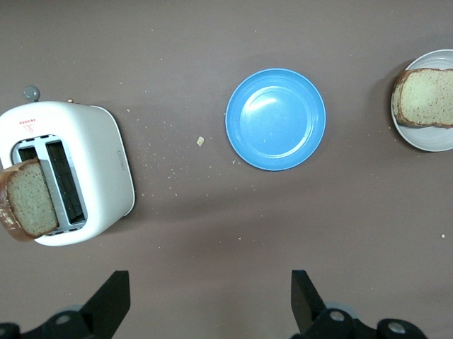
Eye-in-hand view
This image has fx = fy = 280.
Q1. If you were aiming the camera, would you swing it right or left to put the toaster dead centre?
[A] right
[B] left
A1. [B]

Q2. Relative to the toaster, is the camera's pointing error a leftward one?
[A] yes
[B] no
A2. [B]

